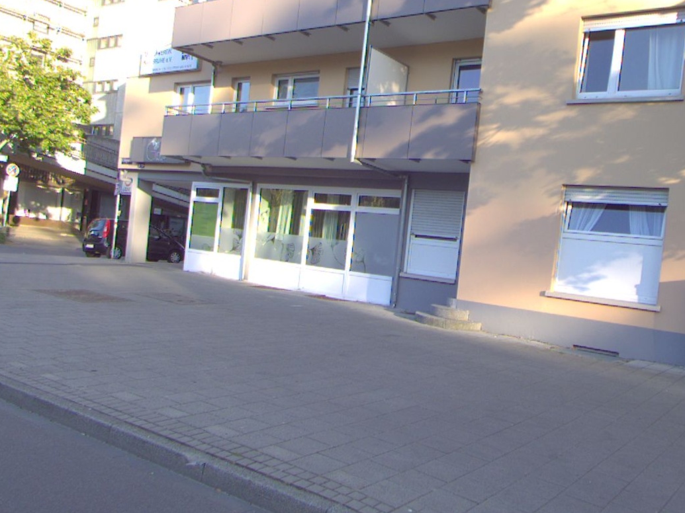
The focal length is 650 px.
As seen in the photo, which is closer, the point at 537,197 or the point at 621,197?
the point at 621,197

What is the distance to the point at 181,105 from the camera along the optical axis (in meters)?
20.7

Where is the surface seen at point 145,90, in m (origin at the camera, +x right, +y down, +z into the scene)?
(-6.06, -4.97, 21.46)

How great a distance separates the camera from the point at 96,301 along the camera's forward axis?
1161 cm

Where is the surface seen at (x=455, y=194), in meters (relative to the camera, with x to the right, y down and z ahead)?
(2.44, -1.28, 13.88)

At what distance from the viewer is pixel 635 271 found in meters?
10.0

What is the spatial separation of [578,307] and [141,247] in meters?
15.6

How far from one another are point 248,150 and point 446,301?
583 centimetres

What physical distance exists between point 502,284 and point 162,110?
13.4m

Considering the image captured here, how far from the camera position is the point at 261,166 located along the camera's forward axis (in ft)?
57.5

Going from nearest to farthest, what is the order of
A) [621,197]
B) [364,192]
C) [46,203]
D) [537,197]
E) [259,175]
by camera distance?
1. [621,197]
2. [537,197]
3. [364,192]
4. [259,175]
5. [46,203]

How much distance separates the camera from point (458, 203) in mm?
13829

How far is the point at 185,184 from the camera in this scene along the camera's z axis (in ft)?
68.8

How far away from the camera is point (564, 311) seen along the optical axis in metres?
10.6

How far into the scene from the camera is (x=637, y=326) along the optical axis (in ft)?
32.2

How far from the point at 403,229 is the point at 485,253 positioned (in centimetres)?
312

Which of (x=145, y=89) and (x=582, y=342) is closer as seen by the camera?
(x=582, y=342)

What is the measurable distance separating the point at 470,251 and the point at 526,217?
4.16 feet

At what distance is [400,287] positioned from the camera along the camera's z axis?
1460cm

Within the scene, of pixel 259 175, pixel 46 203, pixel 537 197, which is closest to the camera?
pixel 537 197

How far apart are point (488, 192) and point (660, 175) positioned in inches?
119

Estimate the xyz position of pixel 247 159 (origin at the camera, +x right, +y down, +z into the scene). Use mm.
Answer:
(-2260, -2278, 16471)

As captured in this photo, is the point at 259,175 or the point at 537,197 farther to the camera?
the point at 259,175
